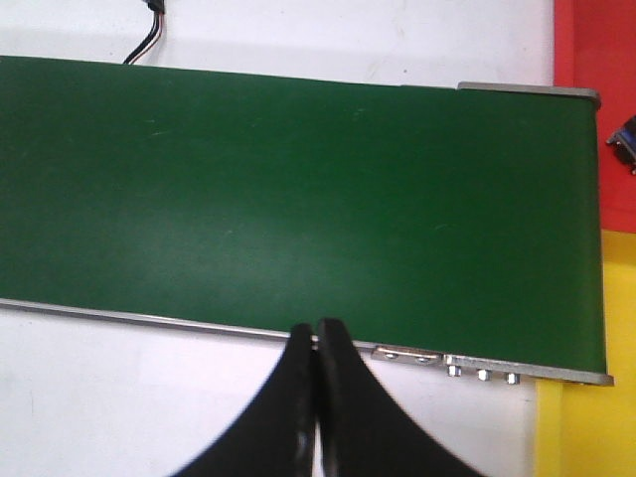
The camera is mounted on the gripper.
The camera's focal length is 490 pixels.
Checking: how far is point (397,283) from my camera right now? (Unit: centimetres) 25.2 centimetres
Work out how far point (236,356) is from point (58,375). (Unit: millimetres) 115 millimetres
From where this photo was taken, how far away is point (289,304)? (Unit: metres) 0.252 metres
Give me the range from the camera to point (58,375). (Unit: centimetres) 31.7 centimetres
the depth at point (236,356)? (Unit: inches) 12.4 inches
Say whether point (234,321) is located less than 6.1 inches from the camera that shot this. no
